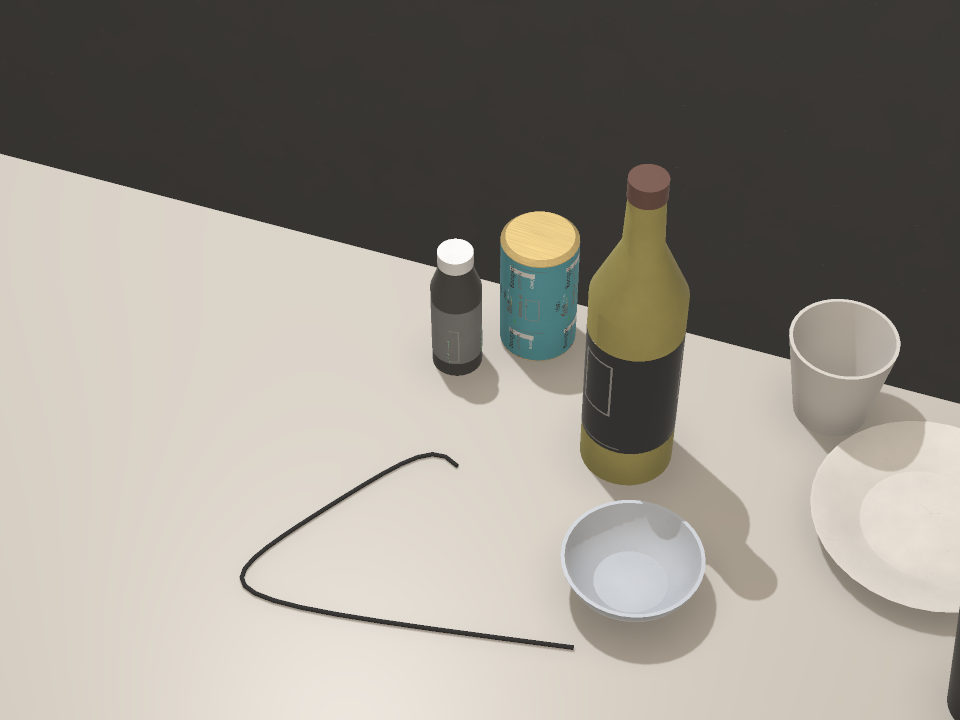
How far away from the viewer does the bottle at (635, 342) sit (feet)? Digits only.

4.5

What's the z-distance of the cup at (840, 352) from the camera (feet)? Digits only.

5.1

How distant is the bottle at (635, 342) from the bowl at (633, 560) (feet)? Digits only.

0.6

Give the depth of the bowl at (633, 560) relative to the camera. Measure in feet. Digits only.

4.7

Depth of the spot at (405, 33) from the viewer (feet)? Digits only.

6.4

